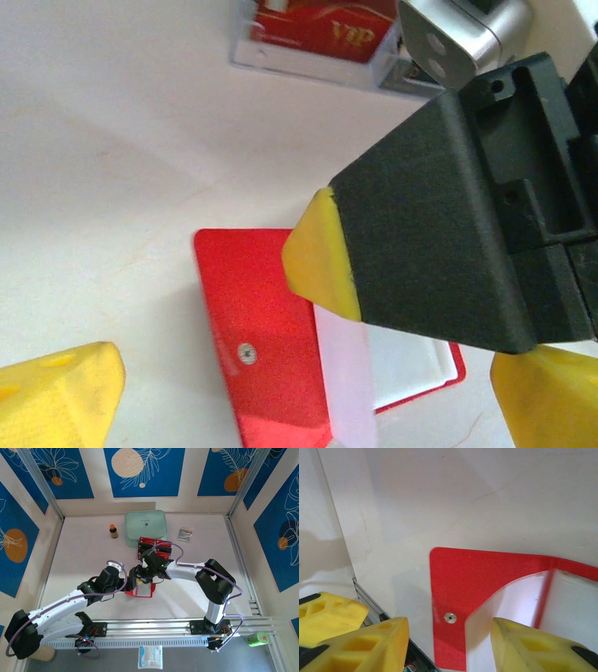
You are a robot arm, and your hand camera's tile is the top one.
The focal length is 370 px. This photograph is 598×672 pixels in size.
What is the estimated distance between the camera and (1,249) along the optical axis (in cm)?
15.8

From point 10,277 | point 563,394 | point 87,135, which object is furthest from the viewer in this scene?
point 87,135

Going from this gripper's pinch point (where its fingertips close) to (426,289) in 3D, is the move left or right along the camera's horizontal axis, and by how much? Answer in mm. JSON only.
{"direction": "right", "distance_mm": 27}

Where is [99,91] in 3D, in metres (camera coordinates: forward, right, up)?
(0.190, -0.105, 0.069)

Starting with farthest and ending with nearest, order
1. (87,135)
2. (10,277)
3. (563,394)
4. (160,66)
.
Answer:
(160,66) → (87,135) → (10,277) → (563,394)

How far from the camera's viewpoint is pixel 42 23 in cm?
18.8

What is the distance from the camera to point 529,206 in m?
0.08

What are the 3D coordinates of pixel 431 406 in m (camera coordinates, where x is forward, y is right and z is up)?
(0.212, 0.077, -0.106)

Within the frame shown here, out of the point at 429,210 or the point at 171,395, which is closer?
the point at 429,210

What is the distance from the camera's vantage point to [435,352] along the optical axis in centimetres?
22.0

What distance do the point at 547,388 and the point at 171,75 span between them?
0.21 metres

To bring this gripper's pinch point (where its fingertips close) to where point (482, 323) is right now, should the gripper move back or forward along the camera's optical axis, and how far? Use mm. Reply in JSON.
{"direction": "back", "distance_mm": 18}

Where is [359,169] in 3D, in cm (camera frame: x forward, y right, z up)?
(9.2, 1.5, 1.3)

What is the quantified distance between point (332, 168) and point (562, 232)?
0.16 metres

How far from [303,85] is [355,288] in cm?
17.8

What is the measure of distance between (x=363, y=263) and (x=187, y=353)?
4.74 inches

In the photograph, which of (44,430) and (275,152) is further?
(275,152)

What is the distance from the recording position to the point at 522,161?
8.3 cm

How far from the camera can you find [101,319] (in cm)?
16.5

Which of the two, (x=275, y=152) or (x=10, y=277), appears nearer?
(x=10, y=277)

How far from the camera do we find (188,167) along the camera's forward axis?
0.644ft

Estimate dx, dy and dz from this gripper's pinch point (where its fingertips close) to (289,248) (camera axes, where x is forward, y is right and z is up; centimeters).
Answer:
(2.5, -0.5, 2.7)

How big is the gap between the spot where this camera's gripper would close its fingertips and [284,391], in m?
0.10

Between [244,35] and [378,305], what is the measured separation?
0.20 m

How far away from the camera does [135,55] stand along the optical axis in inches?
7.93

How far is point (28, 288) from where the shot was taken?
6.24 inches

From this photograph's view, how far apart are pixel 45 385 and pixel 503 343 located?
0.297ft
